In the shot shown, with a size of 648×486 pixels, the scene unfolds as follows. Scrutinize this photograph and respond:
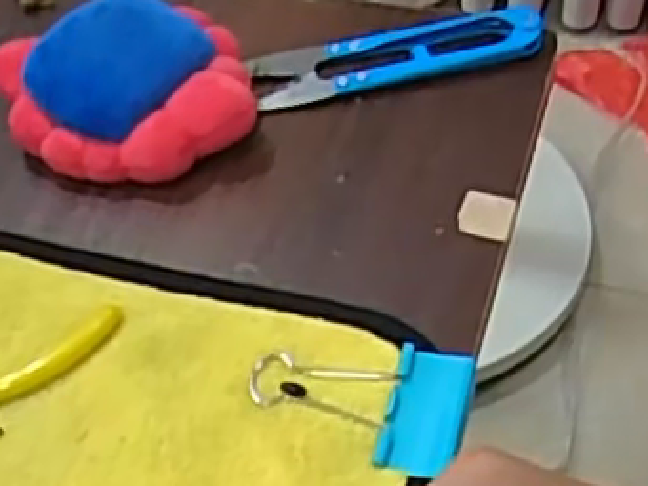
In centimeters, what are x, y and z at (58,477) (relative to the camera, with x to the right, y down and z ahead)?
(-7.4, 6.5, 33.5)

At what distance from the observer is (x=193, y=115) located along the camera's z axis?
1.310ft

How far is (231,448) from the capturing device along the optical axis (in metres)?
0.339

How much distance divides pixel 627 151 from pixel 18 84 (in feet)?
2.798

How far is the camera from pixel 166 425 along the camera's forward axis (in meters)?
0.341

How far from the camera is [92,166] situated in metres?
0.406

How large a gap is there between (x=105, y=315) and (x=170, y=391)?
0.035 meters

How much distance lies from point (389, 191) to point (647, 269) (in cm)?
72.8

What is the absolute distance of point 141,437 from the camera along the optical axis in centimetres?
34.0

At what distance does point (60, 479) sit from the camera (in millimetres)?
335

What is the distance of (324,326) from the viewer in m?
0.361

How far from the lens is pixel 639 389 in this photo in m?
0.976

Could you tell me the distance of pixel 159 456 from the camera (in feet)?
1.100

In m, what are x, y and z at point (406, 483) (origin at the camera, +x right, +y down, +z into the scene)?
(0.023, 0.065, 0.327)

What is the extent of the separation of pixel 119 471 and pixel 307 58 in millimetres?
179

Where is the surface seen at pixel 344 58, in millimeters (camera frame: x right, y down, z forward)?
(7, -69, 439)

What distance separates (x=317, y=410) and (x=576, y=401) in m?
0.707
